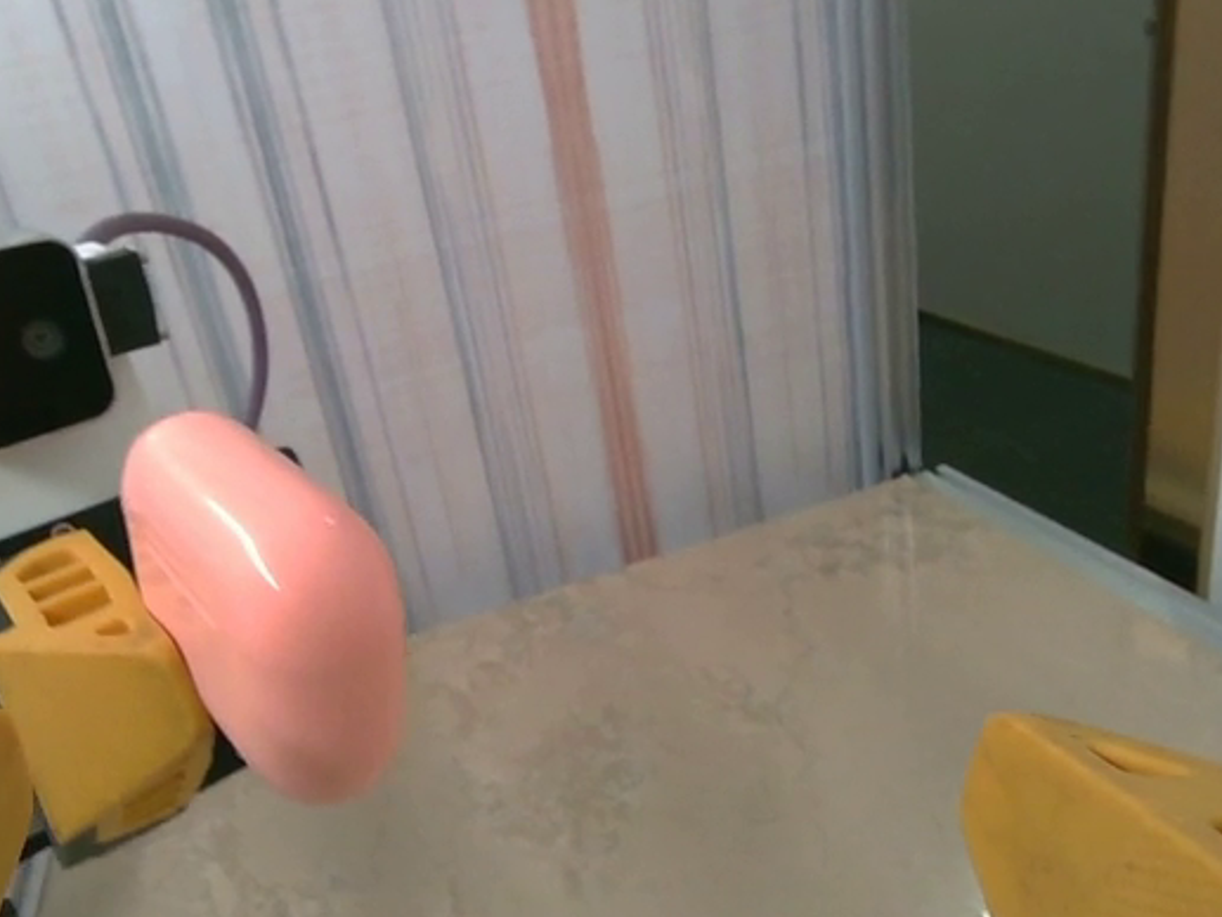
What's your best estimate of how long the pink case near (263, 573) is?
About 0.06 m
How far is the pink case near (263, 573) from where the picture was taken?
About 0.11 m
